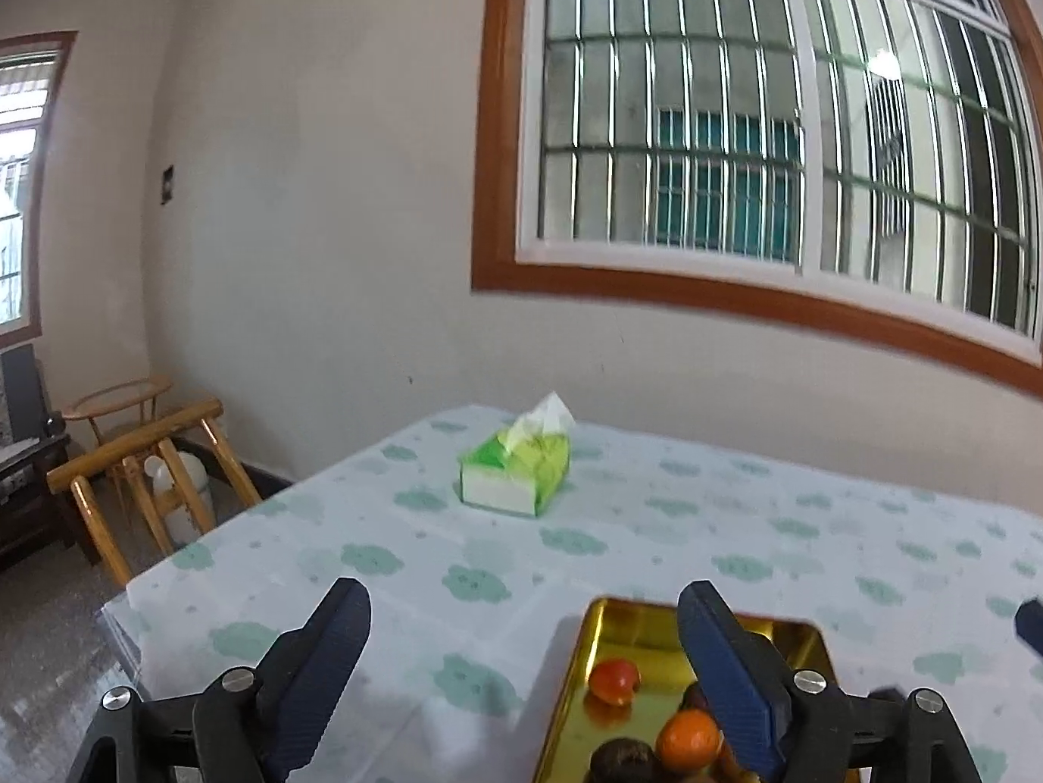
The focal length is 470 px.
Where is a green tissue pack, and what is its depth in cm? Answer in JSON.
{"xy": [517, 469], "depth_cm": 50.1}
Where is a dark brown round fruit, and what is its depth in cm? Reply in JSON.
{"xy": [622, 767], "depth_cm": 20.6}
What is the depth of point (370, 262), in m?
1.131
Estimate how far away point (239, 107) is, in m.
1.141
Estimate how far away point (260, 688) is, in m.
0.068
